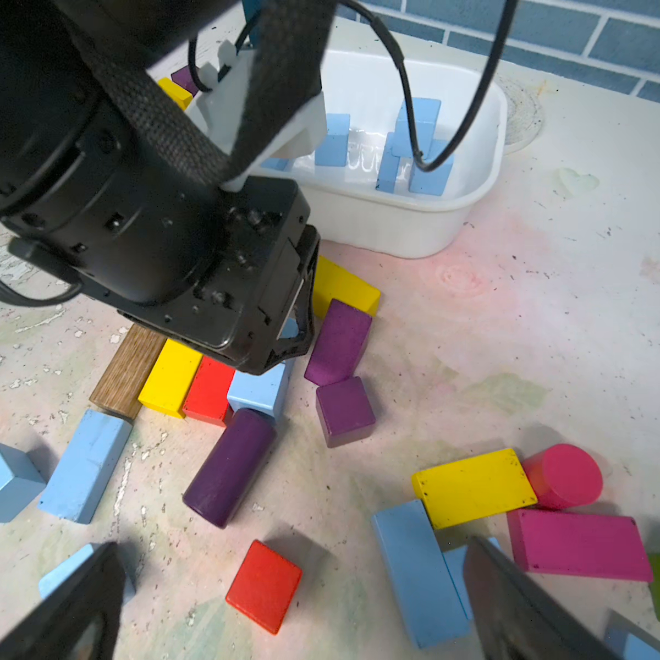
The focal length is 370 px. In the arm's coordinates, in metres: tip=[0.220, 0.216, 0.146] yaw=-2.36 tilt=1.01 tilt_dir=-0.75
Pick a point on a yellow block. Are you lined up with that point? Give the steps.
Yellow block: at (478, 487)
Spot straight below the gripper: (300, 568)
Gap right in the image ≈ 0.100 m
Gap up in the image ≈ 0.039 m
Image right, in the arm's axes = (cos(yaw), sin(yaw)) = (cos(-2.36), sin(-2.36)) = (-0.710, -0.704)
Image up, in the arm's axes = (-sin(yaw), cos(yaw)) = (0.704, -0.710)
Move = gap right × image right + gap up × image up = 0.100 × (-0.710, -0.704) + 0.039 × (0.704, -0.710) = (-0.044, -0.098) m
New position = tip + move = (0.220, 0.216) + (-0.044, -0.098) = (0.176, 0.118) m
Distance to move = √((-0.044)² + (-0.098)²) = 0.107 m
Lined up (within 0.02 m)? 0.107 ≥ 0.02, so no
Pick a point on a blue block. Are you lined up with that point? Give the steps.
Blue block: at (75, 489)
Spot straight below the gripper: (300, 568)
Gap right in the image ≈ -0.134 m
Gap up in the image ≈ 0.038 m
Image right, in the arm's axes = (cos(yaw), sin(yaw)) = (cos(-2.36), sin(-2.36)) = (-0.710, -0.704)
Image up, in the arm's axes = (-sin(yaw), cos(yaw)) = (0.704, -0.710)
Move = gap right × image right + gap up × image up = -0.134 × (-0.710, -0.704) + 0.038 × (0.704, -0.710) = (0.122, 0.067) m
New position = tip + move = (0.220, 0.216) + (0.122, 0.067) = (0.342, 0.283) m
Distance to move = √(0.122² + 0.067²) = 0.139 m
Lined up (within 0.02 m)? 0.139 ≥ 0.02, so no
